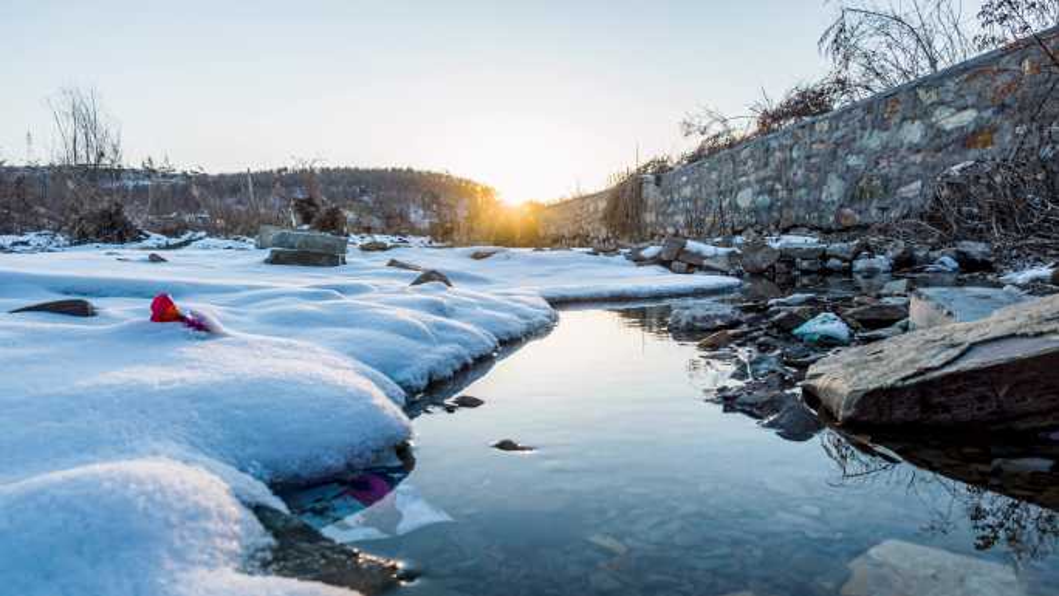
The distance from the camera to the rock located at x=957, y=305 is 298.3 centimeters.
